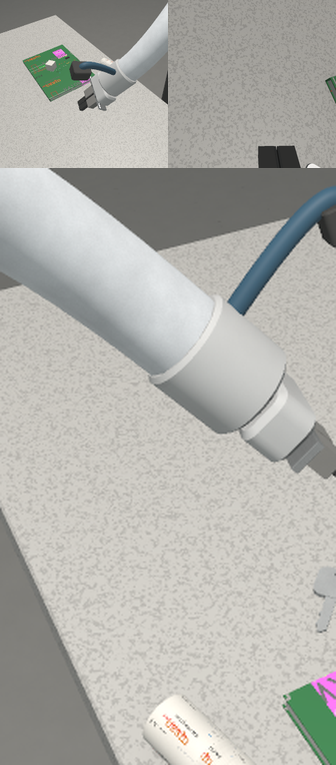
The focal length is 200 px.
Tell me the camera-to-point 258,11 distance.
Around 24.9 centimeters.
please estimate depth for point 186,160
17.5 centimeters from the camera.
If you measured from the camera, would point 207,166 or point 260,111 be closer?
I'd say point 207,166.
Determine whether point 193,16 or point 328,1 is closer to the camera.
Pretty sure it's point 193,16.
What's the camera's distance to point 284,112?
Roughly 21.2 centimeters from the viewpoint.
